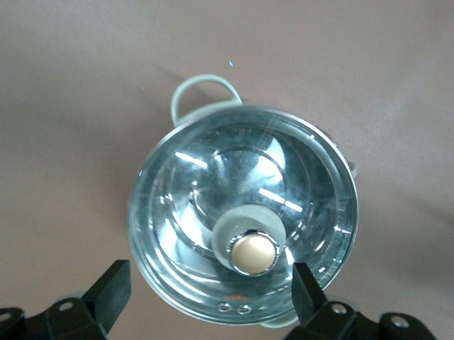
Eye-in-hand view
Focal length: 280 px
**Question:** I'd like to know the width of the lid at (246,159).
a: 946 millimetres
b: 472 millimetres
c: 117 millimetres
d: 235 millimetres
**Answer:** d

**Question:** What's the distance from my viewpoint to the lid at (246,159)?
a: 368 millimetres
b: 166 millimetres
c: 247 millimetres
**Answer:** a

**Question:** How far is the pale loop handle at (202,78) from the lid at (246,159)?
a: 128 millimetres
b: 68 millimetres
c: 242 millimetres
d: 458 millimetres
**Answer:** a

**Question:** At what distance from the camera does the pale loop handle at (202,78) appear?
a: 377 millimetres
b: 699 millimetres
**Answer:** a

